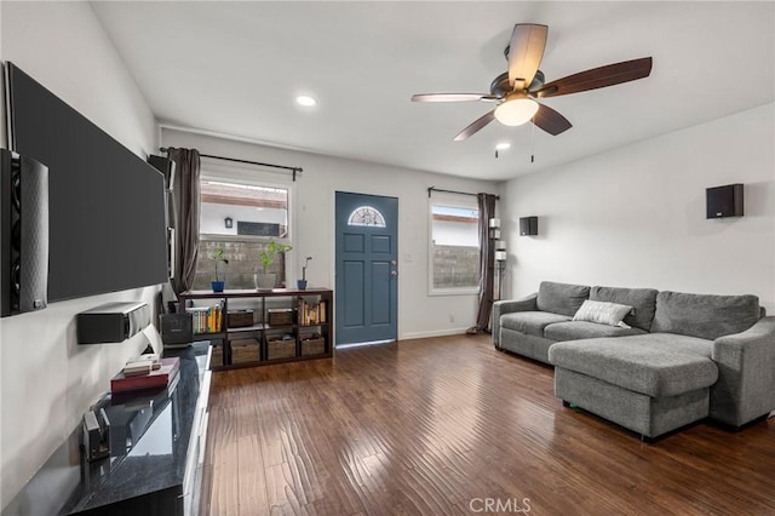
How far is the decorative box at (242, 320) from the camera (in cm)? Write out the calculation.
Opposite edges: (227, 319), (254, 317)
Actual size ~ 29.6 cm
Size in the image = sqrt((254 - 227)**2 + (319 - 317)**2) = 27 px
Focal length ~ 320 px
Depth = focal length * actual size / size in the image = 320 * 29.6 / 27 = 350.8 cm
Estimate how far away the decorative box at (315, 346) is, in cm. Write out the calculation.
Opposite edges: (300, 345), (326, 345)
Actual size ~ 30.9 cm
Size in the image = 326 - 300 = 26 px
Depth = focal length * actual size / size in the image = 320 * 30.9 / 26 = 380.3 cm
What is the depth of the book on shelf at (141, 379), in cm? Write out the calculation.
Opposite edges: (110, 383), (178, 369)
Actual size ~ 35.9 cm
Size in the image = sqrt((178 - 110)**2 + (383 - 369)**2) = 69 px
Depth = focal length * actual size / size in the image = 320 * 35.9 / 69 = 166.5 cm
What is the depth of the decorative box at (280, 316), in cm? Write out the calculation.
Opposite edges: (266, 317), (293, 316)
Actual size ~ 30.8 cm
Size in the image = sqrt((293 - 266)**2 + (317 - 316)**2) = 27 px
Depth = focal length * actual size / size in the image = 320 * 30.8 / 27 = 365.0 cm
